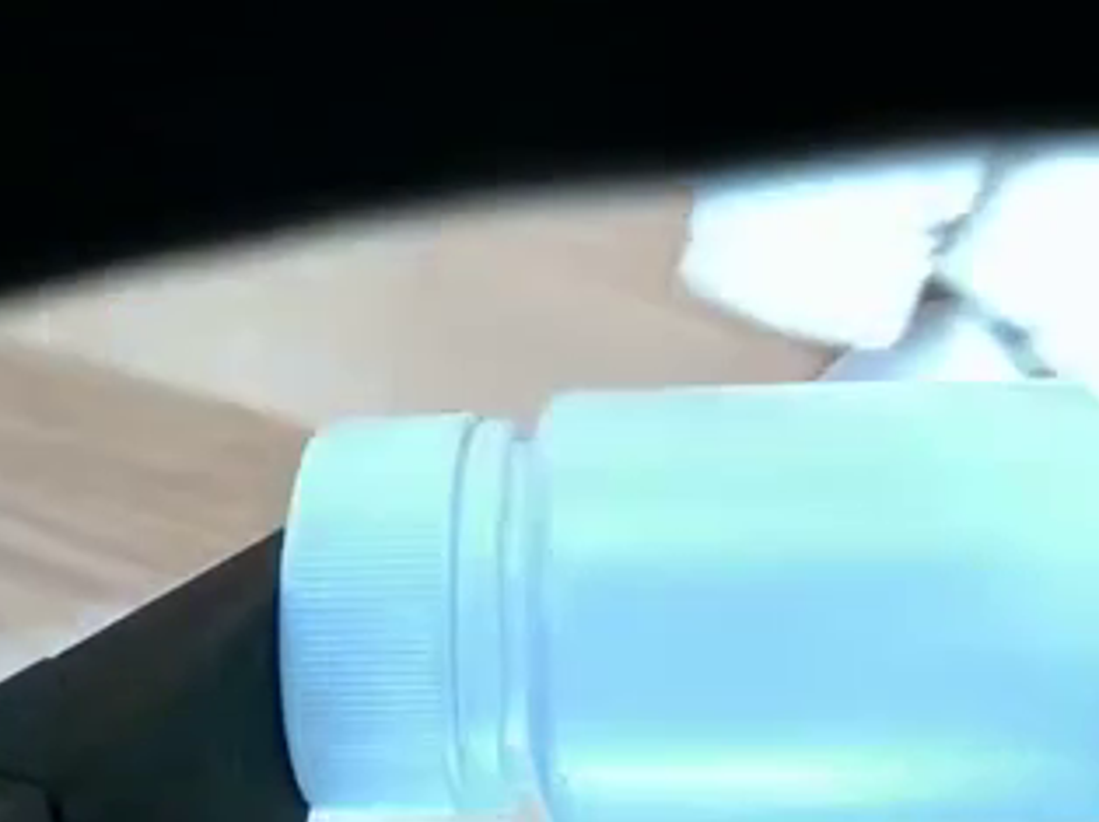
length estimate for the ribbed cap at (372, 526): 31 mm
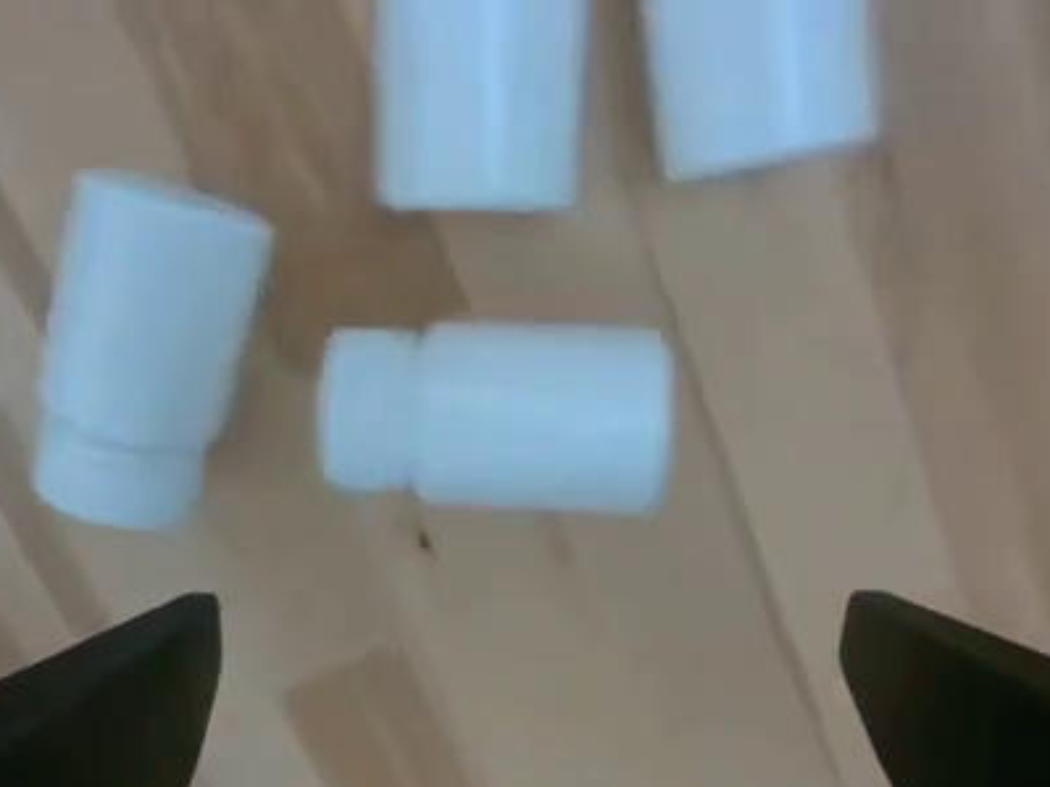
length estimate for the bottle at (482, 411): 71 mm
